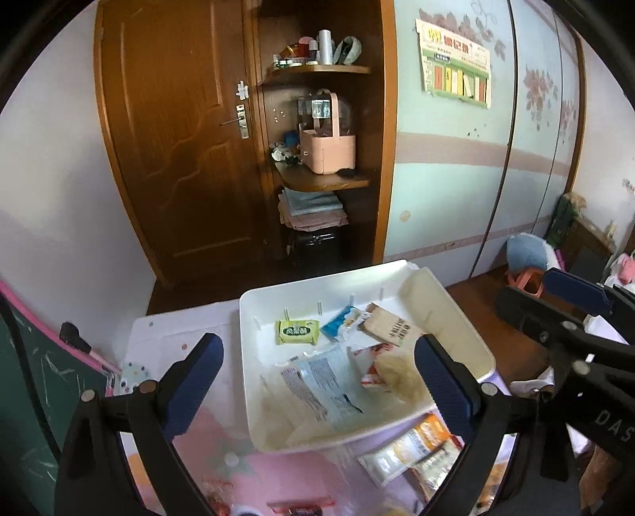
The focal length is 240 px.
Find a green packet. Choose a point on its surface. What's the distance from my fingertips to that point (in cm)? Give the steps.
Where the fingertips would meet: at (315, 332), depth ≈ 13.1 cm
Green packet: at (296, 332), depth ≈ 39.7 cm
Forward = object depth − fingertip depth = 39.7 − 13.1 = 26.6 cm
Right of the fingertips ≈ -3.1 cm
Down from the fingertips ≈ 7.0 cm
Total distance = √(forward² + right² + down²) = √(26.6² + (-3.1)² + 7.0²) = 27.7 cm
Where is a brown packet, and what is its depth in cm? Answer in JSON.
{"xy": [393, 326], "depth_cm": 39.6}
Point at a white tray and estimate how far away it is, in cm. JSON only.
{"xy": [456, 314], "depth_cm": 32.4}
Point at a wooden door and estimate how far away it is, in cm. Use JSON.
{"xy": [178, 131], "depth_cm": 98.9}
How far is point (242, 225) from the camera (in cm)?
144.6
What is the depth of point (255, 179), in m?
1.292
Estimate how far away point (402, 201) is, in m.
0.882
